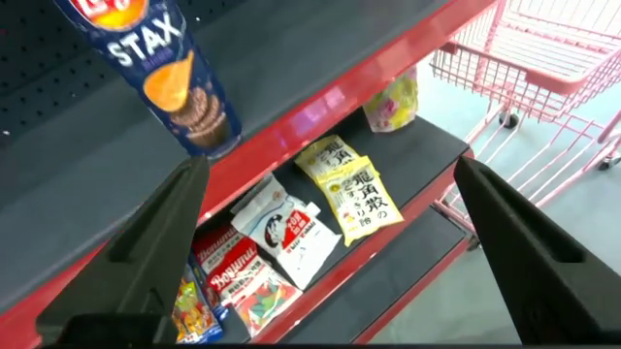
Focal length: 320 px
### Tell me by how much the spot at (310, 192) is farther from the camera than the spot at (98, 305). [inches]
27.9 in

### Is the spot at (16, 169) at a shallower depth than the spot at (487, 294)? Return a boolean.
true

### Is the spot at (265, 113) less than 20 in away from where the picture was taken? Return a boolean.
true

